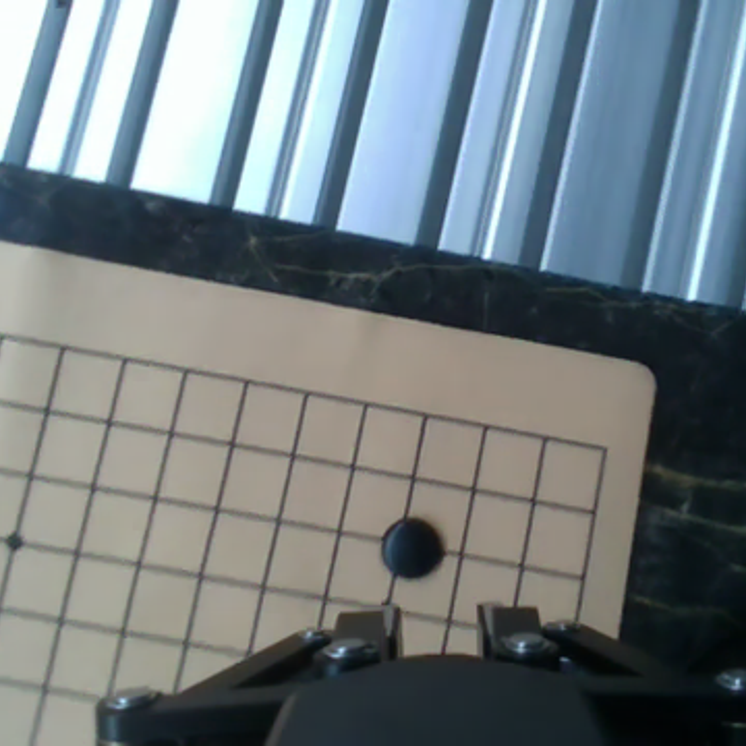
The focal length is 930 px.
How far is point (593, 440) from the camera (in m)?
0.35
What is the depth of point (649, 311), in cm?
35.5
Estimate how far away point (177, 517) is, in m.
0.34
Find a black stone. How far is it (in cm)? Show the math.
Position in the image: (413, 546)
Edge pixels: (384, 548), (442, 548)
Apparent span = 442 - 384 = 58 px
Physical span ≈ 2.1 cm
Depth = focal length × physical span / apparent span = 930 × 2.1 / 58 = 33.7 cm
